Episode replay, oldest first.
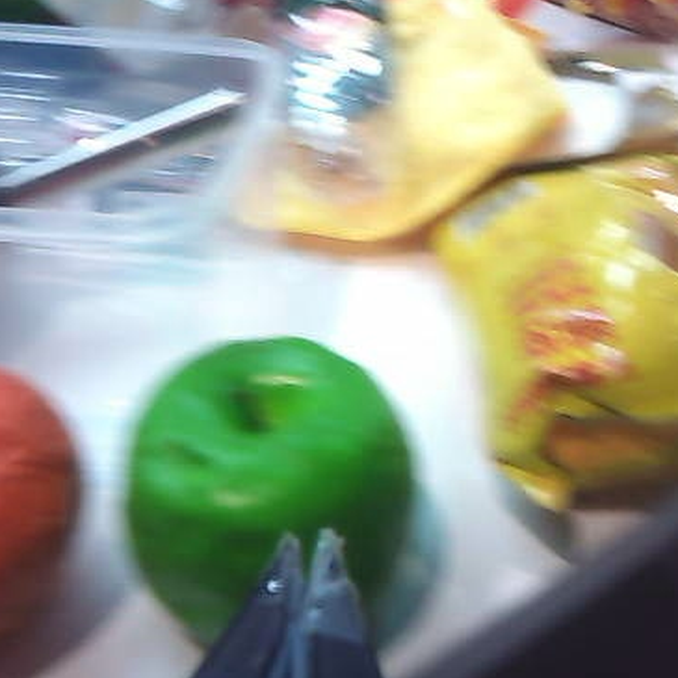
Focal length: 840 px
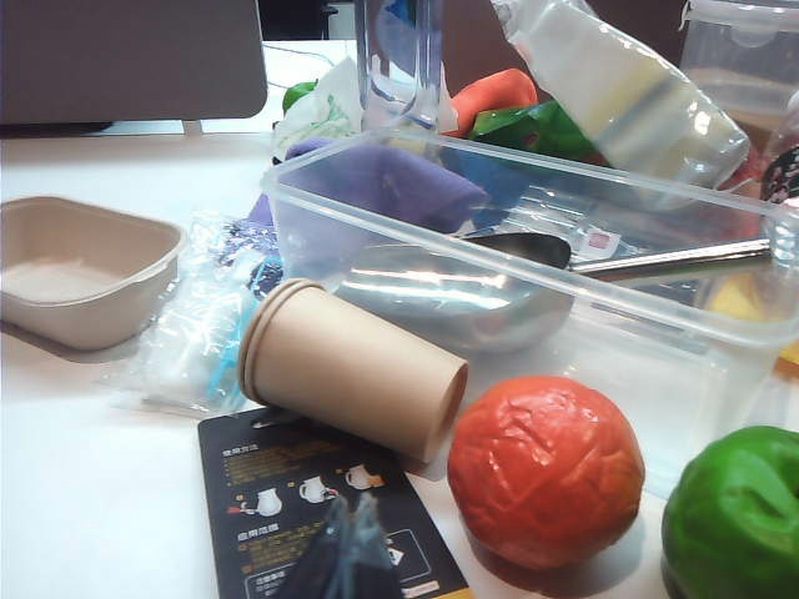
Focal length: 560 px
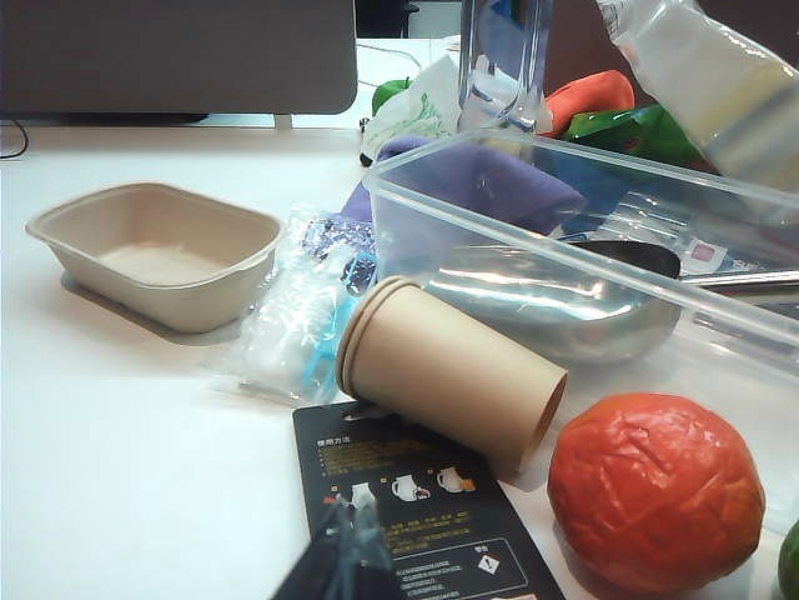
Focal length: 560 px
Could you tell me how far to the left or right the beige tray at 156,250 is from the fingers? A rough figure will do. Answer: Looks like 202 mm to the left.
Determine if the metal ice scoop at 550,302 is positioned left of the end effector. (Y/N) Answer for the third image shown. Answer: N
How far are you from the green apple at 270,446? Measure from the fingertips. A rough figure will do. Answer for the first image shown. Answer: The fingertips are 110 mm from the green apple at 270,446.
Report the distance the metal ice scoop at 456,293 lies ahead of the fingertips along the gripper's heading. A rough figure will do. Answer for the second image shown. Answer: I'd say 184 mm.
